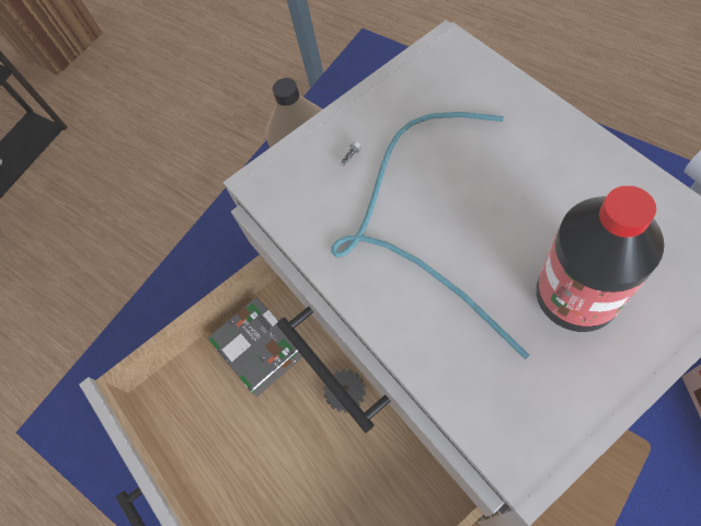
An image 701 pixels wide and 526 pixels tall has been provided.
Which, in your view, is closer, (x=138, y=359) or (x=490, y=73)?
(x=490, y=73)

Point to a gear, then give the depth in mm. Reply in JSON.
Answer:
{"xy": [349, 384], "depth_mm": 637}

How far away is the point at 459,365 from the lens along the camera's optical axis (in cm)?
46.9

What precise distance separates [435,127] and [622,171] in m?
0.18

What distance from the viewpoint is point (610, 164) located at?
531 millimetres

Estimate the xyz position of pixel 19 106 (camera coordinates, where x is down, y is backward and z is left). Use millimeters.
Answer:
(-572, -2110, 1215)

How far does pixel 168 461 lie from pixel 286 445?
129 mm

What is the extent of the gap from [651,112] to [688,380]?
1.25 meters

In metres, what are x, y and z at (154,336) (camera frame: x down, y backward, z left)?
(0.083, -0.642, 0.218)

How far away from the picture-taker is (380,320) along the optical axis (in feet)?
1.62

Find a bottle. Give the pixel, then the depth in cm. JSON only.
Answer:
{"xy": [599, 259], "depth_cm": 37.6}

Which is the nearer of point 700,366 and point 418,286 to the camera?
point 418,286

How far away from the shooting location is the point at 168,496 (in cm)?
56.6

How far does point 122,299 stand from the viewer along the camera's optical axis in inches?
67.29

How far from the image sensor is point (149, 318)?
0.93 meters

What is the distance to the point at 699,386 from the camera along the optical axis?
2.459 feet

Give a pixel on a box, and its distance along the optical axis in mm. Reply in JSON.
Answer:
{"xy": [255, 346], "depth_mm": 653}

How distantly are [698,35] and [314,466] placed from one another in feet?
6.41

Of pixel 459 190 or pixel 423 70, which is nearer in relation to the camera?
pixel 459 190

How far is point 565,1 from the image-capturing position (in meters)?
2.00
